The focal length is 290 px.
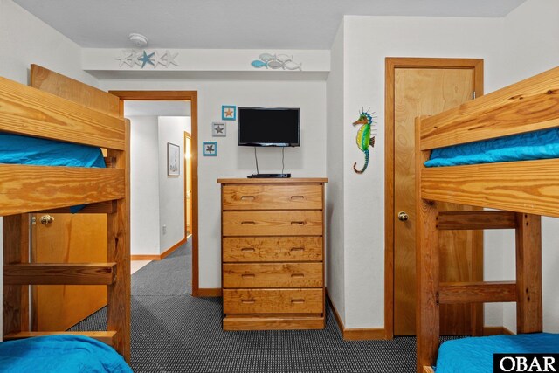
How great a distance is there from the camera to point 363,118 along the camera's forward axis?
2.04 m

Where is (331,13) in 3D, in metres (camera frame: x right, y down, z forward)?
(0.36, -1.21, 2.04)

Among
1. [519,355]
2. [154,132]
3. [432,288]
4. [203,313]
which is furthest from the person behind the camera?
[154,132]

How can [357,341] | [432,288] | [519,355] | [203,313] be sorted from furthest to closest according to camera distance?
[203,313]
[357,341]
[432,288]
[519,355]

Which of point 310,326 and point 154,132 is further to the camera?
point 154,132

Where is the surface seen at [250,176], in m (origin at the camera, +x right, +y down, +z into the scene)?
(-0.24, -0.08, 2.40)

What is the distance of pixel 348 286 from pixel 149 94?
8.05 ft

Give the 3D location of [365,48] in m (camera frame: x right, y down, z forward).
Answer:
(0.60, -0.97, 2.05)

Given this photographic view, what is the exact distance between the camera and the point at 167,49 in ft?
8.44

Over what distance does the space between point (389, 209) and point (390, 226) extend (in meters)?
0.12

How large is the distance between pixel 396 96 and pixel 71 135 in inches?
75.2

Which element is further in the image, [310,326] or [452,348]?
[310,326]

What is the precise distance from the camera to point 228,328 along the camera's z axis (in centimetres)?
217

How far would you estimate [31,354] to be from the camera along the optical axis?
1017 mm

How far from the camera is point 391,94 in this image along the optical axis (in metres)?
2.03

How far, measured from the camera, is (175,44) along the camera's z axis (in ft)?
8.18

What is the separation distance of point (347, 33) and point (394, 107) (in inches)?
24.2

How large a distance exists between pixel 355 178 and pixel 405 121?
0.53 meters

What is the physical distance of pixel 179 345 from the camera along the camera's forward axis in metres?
2.00

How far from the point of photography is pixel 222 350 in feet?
6.34

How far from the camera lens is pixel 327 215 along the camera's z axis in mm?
2660

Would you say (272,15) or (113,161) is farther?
(272,15)

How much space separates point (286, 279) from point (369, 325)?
25.8 inches
